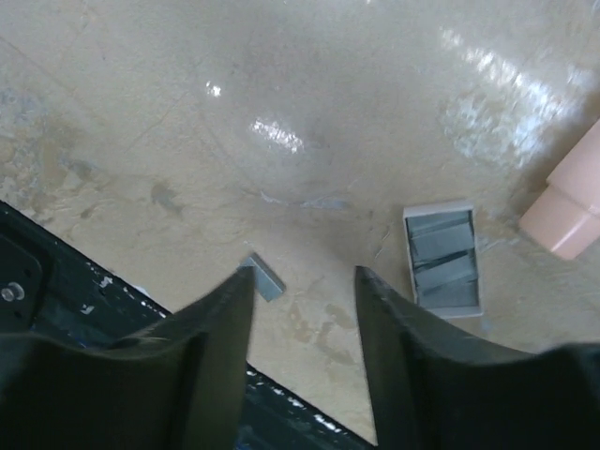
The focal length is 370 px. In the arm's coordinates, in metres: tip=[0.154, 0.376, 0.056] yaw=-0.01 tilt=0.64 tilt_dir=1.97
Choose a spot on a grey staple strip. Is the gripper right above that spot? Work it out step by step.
Grey staple strip: at (269, 285)
Going straight down, the gripper lands at: (330, 240)
Offset right in the picture ≈ -0.033 m
Offset up in the picture ≈ -0.028 m
Picture right, in the arm's axes = (cos(yaw), sin(yaw)) = (cos(-0.01), sin(-0.01)) = (1.000, -0.010)
Picture up, in the arm's axes = (-sin(yaw), cos(yaw)) = (0.010, 1.000)
Move = offset right · picture right + offset up · picture up = -0.033 · (1.000, -0.010) + (-0.028) · (0.010, 1.000) = (-0.033, -0.028) m
Goal = tip + move = (0.154, 0.376) + (-0.033, -0.028) = (0.121, 0.348) m
Distance to move = √((-0.033)² + (-0.028)²) = 0.043 m
Lined up (within 0.02 m)? 0.043 ≥ 0.02, so no
